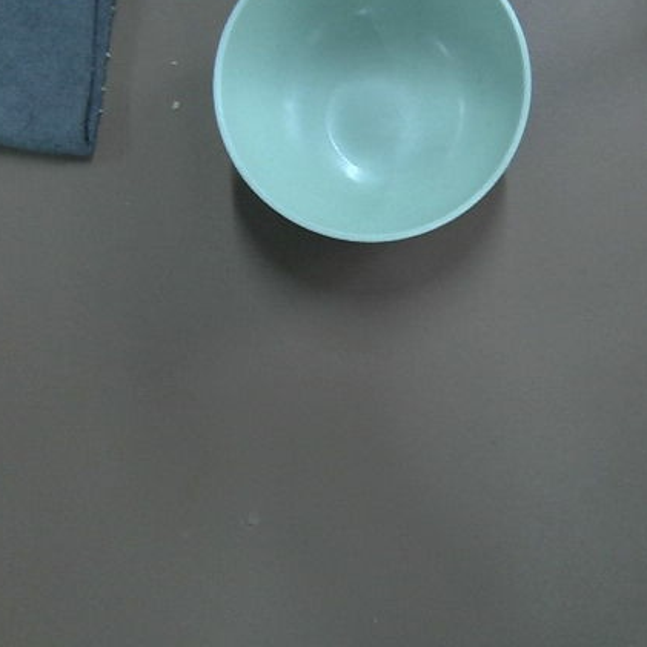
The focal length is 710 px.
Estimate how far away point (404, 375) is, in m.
0.351
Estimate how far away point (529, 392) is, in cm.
34.8
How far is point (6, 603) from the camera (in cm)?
35.6
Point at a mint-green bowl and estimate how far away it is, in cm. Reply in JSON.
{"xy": [371, 85], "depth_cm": 35.0}
